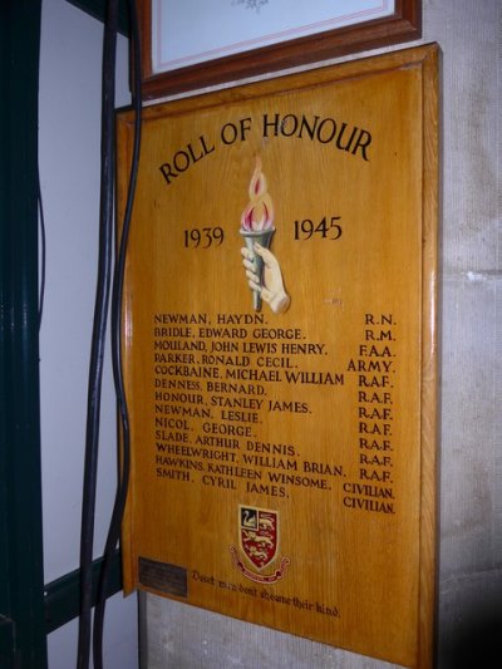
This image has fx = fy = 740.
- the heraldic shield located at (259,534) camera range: 119.6 cm
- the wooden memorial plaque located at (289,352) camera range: 115.8 cm
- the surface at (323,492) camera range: 114.1 cm
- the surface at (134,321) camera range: 130.2 cm
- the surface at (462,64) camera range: 110.4 cm
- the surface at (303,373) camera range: 114.8 cm
